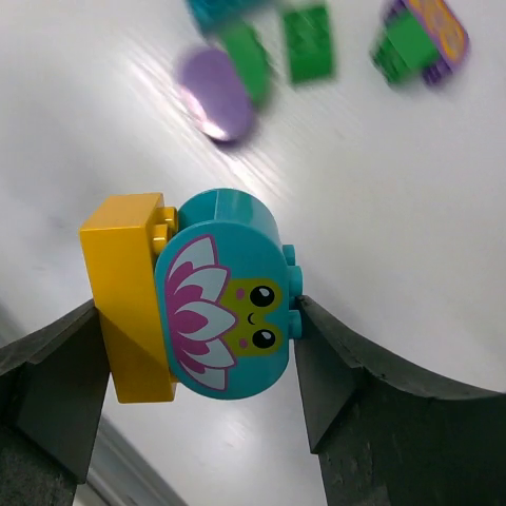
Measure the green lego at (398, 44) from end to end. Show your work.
Real size ≈ 3.3 cm
Edge pixels: (386, 29), (419, 72)
Size in pixels = √((419 - 386)² + (72 - 29)²) = 54 px
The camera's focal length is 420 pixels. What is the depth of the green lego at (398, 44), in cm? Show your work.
Depth = focal length × real size / size in pixels = 420 × 3.3 / 54 = 25.7 cm
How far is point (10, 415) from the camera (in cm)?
7.4
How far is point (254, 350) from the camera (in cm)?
12.8
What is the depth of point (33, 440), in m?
0.082
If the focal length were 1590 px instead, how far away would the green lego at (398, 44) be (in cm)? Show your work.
Depth = focal length × real size / size in pixels = 1590 × 3.3 / 54 = 97.2 cm
